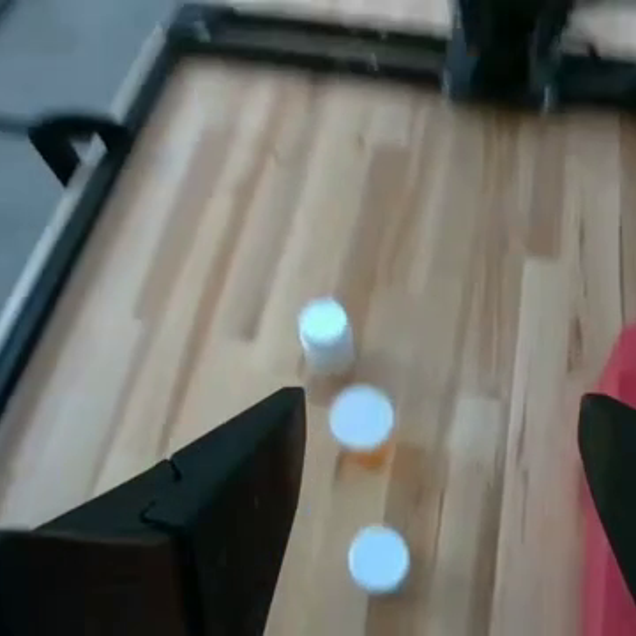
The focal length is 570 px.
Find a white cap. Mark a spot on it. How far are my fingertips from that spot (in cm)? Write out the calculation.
Where the fingertips would meet: pixel (452, 423), depth ≈ 11.0 cm
White cap: pixel (378, 550), depth ≈ 35.6 cm
Forward = object depth − fingertip depth = 35.6 − 11.0 = 24.6 cm
Right of the fingertips ≈ -2.3 cm
Down from the fingertips ≈ 12.2 cm
Distance = √(forward² + right² + down²) = √(24.6² + (-2.3)² + 12.2²) = 27.6 cm
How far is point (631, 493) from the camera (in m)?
0.086
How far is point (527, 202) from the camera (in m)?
0.566
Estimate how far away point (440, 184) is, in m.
0.575
